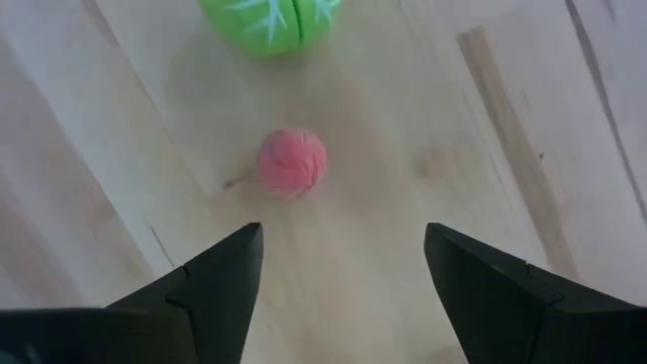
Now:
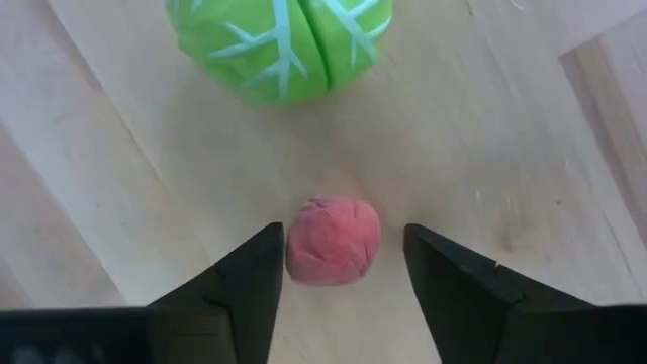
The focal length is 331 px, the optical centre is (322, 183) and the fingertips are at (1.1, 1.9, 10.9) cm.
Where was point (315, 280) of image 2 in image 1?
[279, 183]
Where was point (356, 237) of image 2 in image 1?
[307, 153]
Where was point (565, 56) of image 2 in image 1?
[459, 37]
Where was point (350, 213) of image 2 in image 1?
[301, 139]
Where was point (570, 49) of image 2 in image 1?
[462, 32]
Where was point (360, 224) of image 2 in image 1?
[309, 146]
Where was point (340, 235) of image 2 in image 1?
[295, 150]
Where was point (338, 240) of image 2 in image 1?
[294, 153]
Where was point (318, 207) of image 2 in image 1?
[280, 134]
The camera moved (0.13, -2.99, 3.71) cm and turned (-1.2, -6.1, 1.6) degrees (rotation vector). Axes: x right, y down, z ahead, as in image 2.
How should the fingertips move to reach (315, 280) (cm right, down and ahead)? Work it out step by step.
Match in image 1: (279, 183)
Lens distortion: small
Without the rotation = (279, 183) rotated by (1.2, 6.1, -1.6) degrees = (314, 177)
Parallax in y = 177 − 280 = -103 px
Pixels from centre = 177 − 183 = -6 px
Depth = (focal length × move down − pixels from centre × move ahead) / parallax = (331 × (-2.99) − (-6) × 3.71) / (-103) = (-989.69 − (-22.26)) / (-103) = -967.43 / (-103) = 9.4 cm
Right of the camera = (x − centre x) × depth / focal length = (315 − 322) × 9.4 / 331 = -0.2 cm
Down from the camera = (y − centre y) × depth / focal length = (280 − 183) × 9.4 / 331 = 2.8 cm
From the fingertips = (right, down, depth) − fingertips = (-0.2, 2.8, 9.4) − (1.1, 1.9, 10.9) = (-1.3, 0.9, -1.5) cm
Would closing now pinch that exact spot? yes
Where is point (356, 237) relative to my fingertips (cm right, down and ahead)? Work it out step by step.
Match in image 1: (307, 153)
Lens distortion: small
Without the rotation = (307, 153) rotated by (1.2, 6.1, -1.6) degrees = (341, 146)
Parallax in y = 146 − 237 = -91 px
Pixels from centre = 146 − 183 = -37 px
Depth = (focal length × move down − pixels from centre × move ahead) / parallax = (331 × (-2.99) − (-37) × 3.71) / (-91) = (-989.69 − (-137.27)) / (-91) = -852.42 / (-91) = 9.4 cm
Right of the camera = (x − centre x) × depth / focal length = (356 − 322) × 9.4 / 331 = 1.0 cm
Down from the camera = (y − centre y) × depth / focal length = (237 − 183) × 9.4 / 331 = 1.5 cm
From the fingertips = (right, down, depth) − fingertips = (1.0, 1.5, 9.4) − (1.1, 1.9, 10.9) = (-0.1, -0.4, -1.5) cm
Would closing now pinch that exact spot? yes
